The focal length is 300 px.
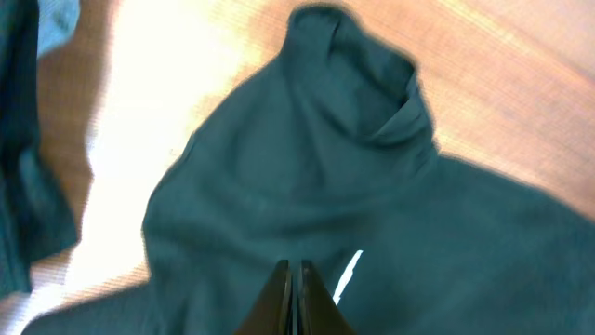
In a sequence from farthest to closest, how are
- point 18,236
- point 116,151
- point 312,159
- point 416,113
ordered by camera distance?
point 416,113 > point 312,159 > point 116,151 > point 18,236

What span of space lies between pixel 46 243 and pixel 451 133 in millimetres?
289

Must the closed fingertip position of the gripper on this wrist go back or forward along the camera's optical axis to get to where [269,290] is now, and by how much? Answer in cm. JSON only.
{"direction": "back", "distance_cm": 2.3}

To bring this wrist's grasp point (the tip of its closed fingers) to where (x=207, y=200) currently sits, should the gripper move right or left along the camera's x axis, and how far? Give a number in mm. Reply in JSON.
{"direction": "left", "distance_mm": 55}

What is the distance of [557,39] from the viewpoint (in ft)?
1.01

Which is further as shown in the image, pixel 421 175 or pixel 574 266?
pixel 574 266

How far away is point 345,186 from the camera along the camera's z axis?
22.0 centimetres

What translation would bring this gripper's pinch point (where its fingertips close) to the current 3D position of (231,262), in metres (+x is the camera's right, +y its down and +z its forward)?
(-0.041, 0.025, 0.093)

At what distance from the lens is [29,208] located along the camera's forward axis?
0.444 feet

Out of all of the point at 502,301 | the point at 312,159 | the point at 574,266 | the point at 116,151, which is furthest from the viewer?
the point at 574,266

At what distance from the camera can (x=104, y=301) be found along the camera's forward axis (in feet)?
0.54

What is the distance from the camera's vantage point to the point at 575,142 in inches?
12.55

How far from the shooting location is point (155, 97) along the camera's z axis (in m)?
0.18

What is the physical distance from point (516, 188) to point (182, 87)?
29.6cm

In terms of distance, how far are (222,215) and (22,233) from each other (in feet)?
0.31

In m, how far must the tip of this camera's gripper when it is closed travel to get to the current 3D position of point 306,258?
0.12

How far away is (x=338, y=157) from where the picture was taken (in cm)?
22.0

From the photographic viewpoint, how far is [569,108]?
32.1 cm

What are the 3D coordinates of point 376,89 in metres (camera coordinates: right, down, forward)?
(0.062, -0.062, 0.238)

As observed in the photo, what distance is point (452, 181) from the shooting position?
0.26 metres

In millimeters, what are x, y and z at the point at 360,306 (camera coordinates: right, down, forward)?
(45, 99, 216)

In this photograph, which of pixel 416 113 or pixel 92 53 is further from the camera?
pixel 416 113

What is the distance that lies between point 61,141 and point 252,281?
0.14m

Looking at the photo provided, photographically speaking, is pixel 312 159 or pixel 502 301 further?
pixel 502 301

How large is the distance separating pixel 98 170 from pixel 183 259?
0.07m

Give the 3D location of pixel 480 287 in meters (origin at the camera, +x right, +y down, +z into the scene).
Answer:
(0.154, 0.101, 0.253)

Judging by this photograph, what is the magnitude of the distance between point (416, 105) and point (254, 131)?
0.13 metres
